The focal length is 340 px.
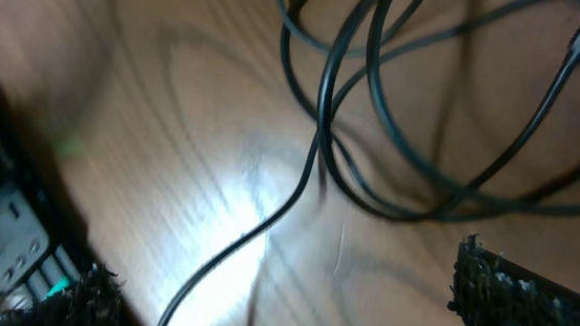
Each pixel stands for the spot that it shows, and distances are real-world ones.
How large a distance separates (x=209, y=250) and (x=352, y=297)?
0.340ft

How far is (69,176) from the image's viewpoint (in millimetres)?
278

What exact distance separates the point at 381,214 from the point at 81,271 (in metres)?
0.23

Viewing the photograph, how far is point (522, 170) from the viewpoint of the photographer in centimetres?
19.4

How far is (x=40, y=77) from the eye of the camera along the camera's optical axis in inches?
11.26

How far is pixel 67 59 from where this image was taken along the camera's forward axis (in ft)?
0.91

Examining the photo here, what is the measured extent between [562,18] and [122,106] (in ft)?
0.95

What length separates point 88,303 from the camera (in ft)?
0.27

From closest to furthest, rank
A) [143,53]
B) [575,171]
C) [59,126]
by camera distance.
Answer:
[575,171]
[143,53]
[59,126]

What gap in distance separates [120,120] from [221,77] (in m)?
0.09

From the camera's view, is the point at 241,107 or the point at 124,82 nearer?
the point at 241,107

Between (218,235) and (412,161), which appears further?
(218,235)

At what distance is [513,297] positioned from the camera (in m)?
0.07

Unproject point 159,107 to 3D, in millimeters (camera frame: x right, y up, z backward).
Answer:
(-100, 42, -255)

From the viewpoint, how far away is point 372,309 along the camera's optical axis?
0.21 m

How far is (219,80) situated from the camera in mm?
242

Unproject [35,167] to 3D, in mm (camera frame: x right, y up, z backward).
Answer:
(-225, -4, -287)

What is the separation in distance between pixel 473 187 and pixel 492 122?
3.8 centimetres

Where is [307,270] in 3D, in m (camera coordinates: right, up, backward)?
(0.011, -0.071, -0.225)

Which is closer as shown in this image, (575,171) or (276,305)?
(575,171)

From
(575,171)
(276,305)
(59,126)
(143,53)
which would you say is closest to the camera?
(575,171)

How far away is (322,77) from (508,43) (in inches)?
4.12

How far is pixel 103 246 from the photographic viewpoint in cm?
26.8
